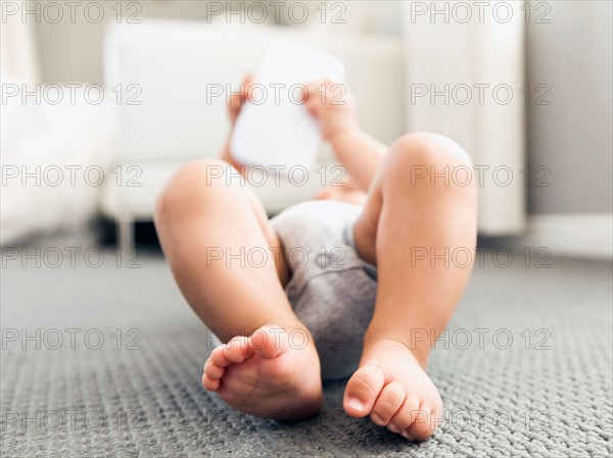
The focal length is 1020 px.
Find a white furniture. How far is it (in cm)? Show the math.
Position in the image: (203, 120)
Opposite edges: (115, 122), (404, 65)
Apparent size = √((404 − 115)² + (122 − 65)²) = 295 px
Actual size ≈ 61.7 cm
Distance from the camera = focal length × actual size / apparent size = 1020 × 61.7 / 295 = 213.3 cm
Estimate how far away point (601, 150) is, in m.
1.67
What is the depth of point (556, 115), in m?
1.83
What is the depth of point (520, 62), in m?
1.92
